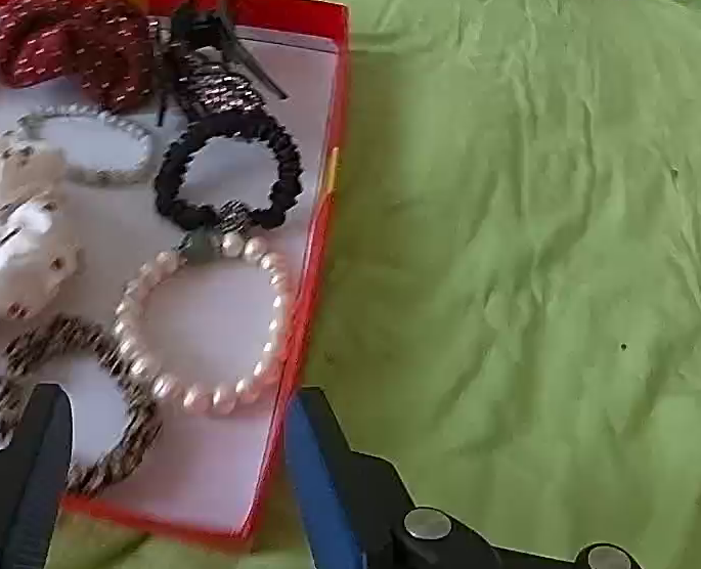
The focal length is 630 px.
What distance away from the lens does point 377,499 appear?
0.286 ft

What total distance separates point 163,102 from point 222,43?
0.127 ft

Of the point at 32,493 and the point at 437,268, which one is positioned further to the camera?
the point at 437,268

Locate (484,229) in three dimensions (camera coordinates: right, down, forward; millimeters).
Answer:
(59, -22, 267)

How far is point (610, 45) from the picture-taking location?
14.49 inches

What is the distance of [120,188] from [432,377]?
0.145 metres

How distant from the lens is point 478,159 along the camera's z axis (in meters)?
0.288

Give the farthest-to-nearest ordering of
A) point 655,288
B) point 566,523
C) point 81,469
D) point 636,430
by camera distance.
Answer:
point 655,288 → point 636,430 → point 566,523 → point 81,469

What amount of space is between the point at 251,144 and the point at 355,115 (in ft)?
0.191

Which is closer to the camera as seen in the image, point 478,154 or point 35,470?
point 35,470

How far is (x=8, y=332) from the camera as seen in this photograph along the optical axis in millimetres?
194

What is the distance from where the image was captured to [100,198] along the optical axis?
24.1 centimetres

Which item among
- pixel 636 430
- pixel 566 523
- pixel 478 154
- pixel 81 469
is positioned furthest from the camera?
pixel 478 154

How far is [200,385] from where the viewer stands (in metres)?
0.196

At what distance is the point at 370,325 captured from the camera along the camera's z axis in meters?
0.235

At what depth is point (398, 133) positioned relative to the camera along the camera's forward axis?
0.950ft

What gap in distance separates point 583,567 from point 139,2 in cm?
33.4

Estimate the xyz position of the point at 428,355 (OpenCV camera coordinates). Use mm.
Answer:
(29, 26, 231)

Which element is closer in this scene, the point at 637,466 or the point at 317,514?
the point at 317,514

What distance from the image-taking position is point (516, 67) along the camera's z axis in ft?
1.095

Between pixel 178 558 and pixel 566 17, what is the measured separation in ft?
1.246

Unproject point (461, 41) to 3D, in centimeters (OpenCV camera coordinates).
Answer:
(6.9, -13.5, 33.9)

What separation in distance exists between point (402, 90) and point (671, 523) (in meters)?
0.232
